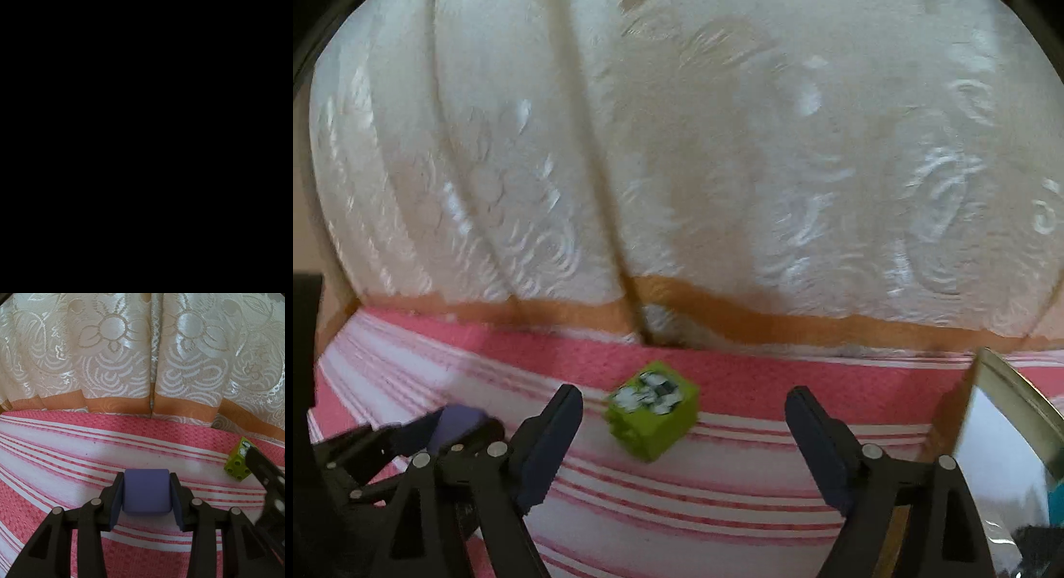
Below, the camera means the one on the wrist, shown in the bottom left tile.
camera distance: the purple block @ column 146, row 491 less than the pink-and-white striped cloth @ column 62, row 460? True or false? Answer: true
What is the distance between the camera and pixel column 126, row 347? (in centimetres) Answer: 11.4 cm, roughly.
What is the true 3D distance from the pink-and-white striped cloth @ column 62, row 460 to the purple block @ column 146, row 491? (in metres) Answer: Around 0.105 m.
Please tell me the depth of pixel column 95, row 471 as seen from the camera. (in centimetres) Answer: 13.1 cm.
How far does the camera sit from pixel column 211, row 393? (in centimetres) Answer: 13.8 cm or so.
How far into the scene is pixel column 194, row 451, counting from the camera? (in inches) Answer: Maybe 6.1 in.
